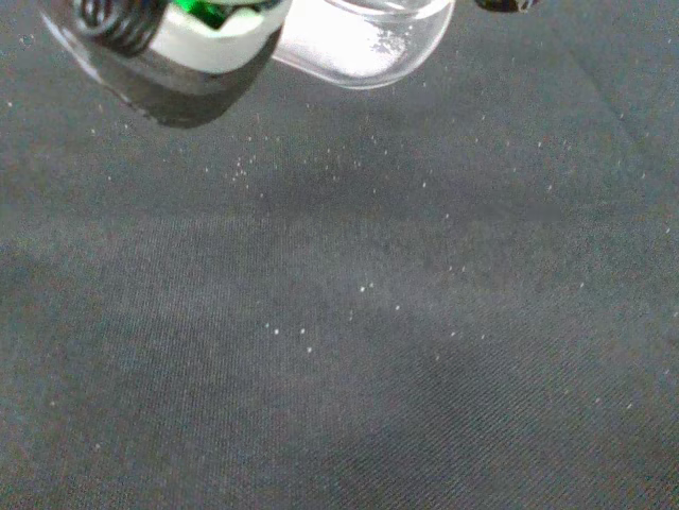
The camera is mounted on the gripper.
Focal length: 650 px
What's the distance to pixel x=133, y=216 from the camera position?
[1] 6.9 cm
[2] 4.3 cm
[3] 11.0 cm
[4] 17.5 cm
4
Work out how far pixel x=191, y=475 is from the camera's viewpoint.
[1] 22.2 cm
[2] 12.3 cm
2
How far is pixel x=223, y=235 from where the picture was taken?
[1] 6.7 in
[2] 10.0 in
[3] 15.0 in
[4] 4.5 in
1
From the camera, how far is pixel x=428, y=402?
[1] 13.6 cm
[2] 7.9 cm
1
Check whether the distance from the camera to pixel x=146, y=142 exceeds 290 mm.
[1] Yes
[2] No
2
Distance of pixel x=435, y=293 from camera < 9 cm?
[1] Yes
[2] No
2
